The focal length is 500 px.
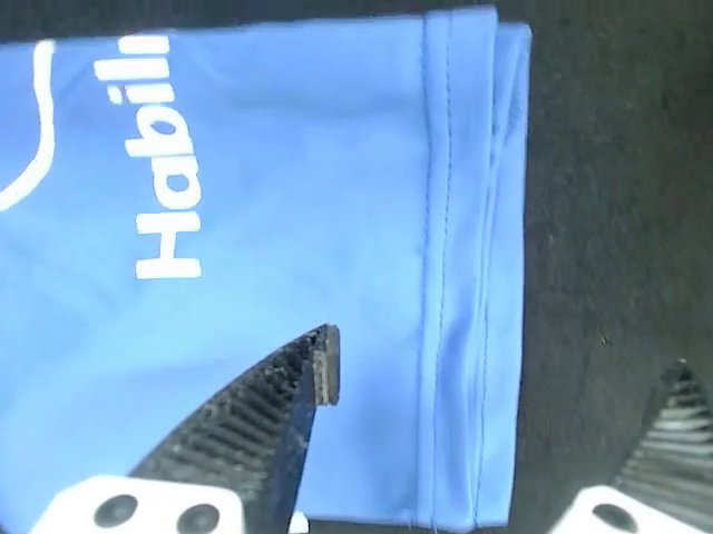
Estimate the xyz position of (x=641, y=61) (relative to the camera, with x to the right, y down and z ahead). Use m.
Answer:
(0.086, -0.059, 0.151)

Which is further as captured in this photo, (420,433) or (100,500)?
(420,433)

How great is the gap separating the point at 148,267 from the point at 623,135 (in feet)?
0.573

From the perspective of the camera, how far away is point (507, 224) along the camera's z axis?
0.174 metres

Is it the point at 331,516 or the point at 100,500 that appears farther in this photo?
the point at 331,516

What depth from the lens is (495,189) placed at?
17.0 centimetres

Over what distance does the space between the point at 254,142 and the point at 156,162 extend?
39mm

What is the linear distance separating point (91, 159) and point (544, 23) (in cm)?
16.4

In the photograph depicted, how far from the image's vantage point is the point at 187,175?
18.8cm

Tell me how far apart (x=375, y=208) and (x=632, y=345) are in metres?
0.103

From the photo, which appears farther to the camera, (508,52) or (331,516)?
(331,516)

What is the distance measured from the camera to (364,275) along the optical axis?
188mm

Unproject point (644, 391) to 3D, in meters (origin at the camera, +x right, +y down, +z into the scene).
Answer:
(0.107, 0.048, 0.186)

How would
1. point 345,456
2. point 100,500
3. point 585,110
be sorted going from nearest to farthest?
point 100,500 < point 585,110 < point 345,456

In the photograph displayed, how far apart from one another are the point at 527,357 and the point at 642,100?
0.309 feet

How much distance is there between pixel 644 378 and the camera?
0.184m

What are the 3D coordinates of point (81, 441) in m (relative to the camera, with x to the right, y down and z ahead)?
(-0.105, 0.071, 0.199)

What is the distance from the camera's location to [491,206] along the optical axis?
0.172m

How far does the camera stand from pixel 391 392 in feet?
0.648

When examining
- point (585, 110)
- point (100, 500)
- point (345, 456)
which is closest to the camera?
point (100, 500)

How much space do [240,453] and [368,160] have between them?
0.379 feet

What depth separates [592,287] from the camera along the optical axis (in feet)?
0.573

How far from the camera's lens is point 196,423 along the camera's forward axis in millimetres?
93
